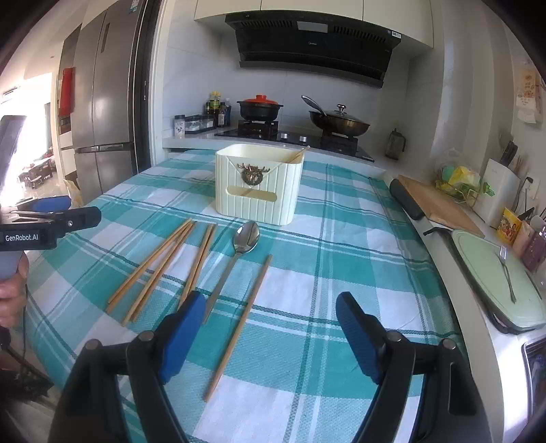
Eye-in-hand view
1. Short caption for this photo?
Utensils on a kitchen table
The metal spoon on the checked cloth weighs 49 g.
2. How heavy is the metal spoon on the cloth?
The metal spoon on the cloth weighs 49 g.
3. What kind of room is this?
A kitchen
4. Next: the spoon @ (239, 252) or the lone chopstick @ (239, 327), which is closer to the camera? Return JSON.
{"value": "lone chopstick"}
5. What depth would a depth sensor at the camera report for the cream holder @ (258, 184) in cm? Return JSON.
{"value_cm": 36.7}
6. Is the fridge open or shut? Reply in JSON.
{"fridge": "shut"}
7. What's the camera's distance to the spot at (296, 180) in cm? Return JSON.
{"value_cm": 36.3}
